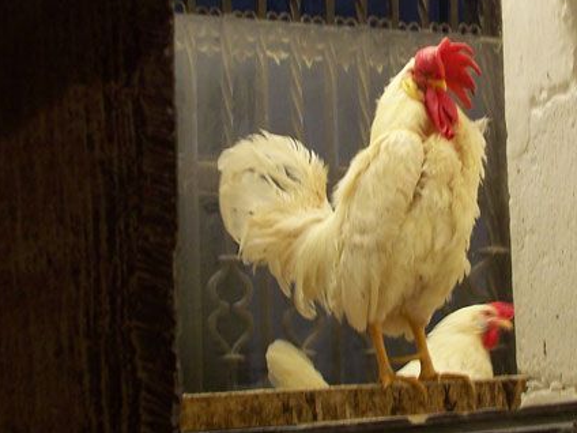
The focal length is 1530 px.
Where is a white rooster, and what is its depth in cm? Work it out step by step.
Location: (370, 207)
Edge pixels: (294, 302), (479, 71)
Size in pixels = √((479 − 294)² + (302 − 71)²) = 296 px
Physical size ≈ 42.5 cm
Depth = focal length × physical size / size in pixels = 1530 × 42.5 / 296 = 219.7 cm
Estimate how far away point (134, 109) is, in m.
1.13
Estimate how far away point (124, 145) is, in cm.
112.4
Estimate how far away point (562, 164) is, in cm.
179.1
